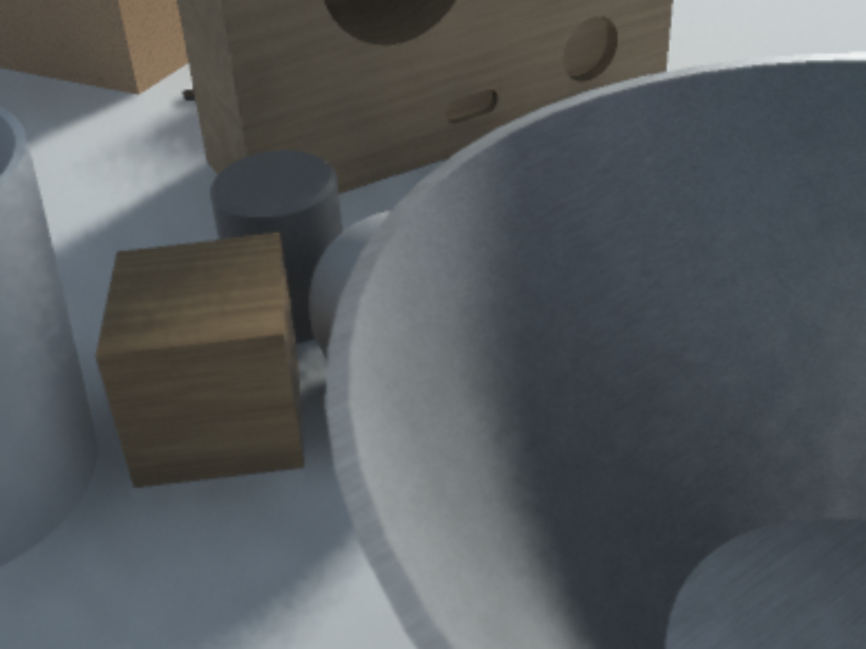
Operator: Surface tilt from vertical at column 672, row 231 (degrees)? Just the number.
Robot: 32
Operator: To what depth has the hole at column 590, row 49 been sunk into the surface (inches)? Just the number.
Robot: 0.2
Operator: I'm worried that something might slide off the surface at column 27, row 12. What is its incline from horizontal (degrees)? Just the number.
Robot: 90
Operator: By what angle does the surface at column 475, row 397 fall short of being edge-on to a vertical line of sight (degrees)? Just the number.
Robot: 32
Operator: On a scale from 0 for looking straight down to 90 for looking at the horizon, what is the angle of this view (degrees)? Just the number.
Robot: 52
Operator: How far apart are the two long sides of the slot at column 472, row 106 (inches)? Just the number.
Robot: 0.3
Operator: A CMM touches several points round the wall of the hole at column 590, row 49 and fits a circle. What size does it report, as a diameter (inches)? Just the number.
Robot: 0.9
